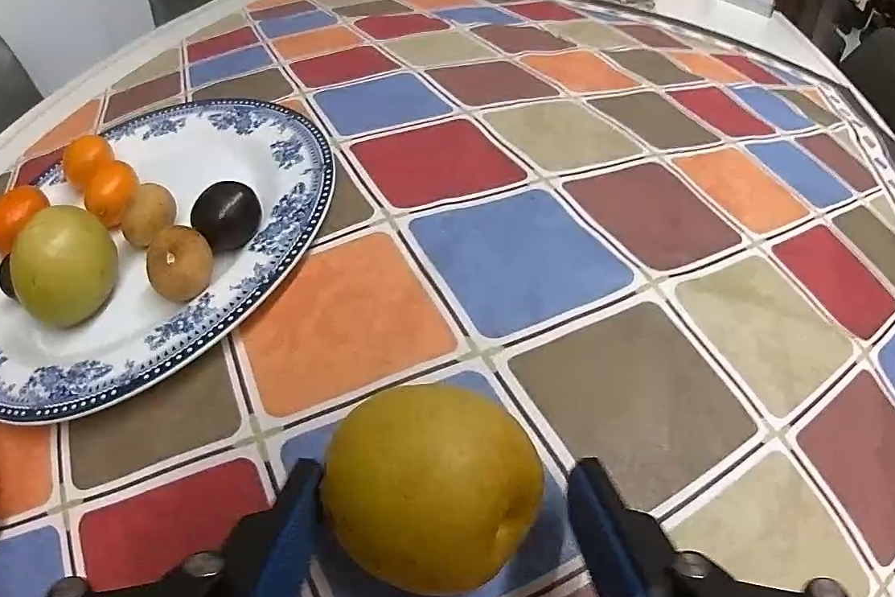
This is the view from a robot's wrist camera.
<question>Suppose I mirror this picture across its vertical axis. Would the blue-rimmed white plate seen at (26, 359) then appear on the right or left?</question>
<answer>Right</answer>
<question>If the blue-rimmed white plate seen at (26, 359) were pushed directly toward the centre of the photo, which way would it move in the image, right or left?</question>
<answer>Right</answer>
